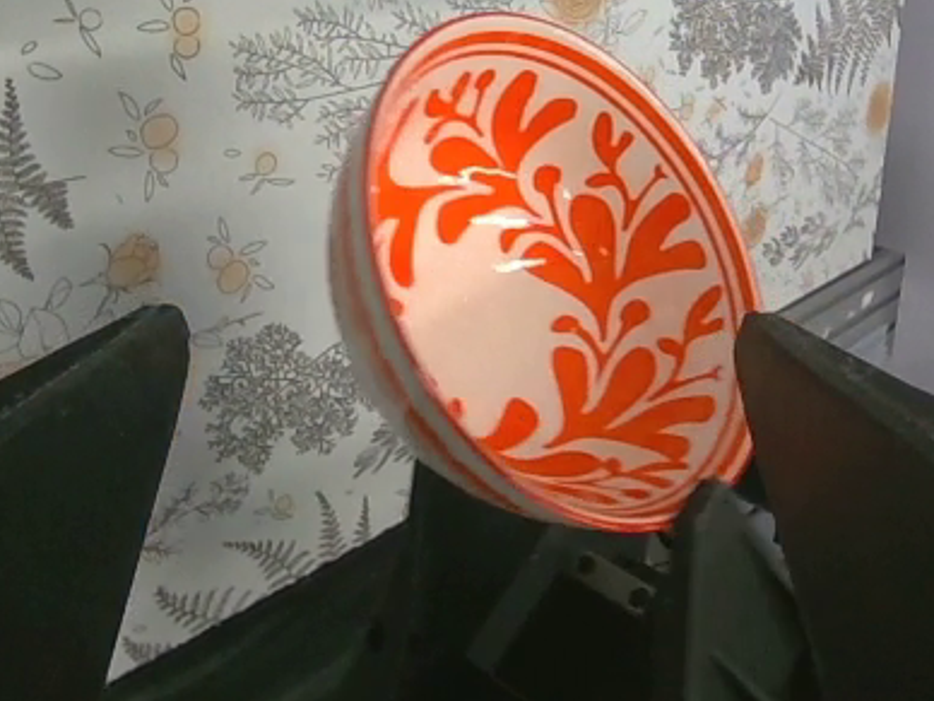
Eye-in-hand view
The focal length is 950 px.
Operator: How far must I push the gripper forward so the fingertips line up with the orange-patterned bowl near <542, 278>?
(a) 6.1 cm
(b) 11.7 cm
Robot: (a) 6.1 cm
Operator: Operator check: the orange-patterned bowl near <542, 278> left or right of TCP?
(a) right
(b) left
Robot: (a) right
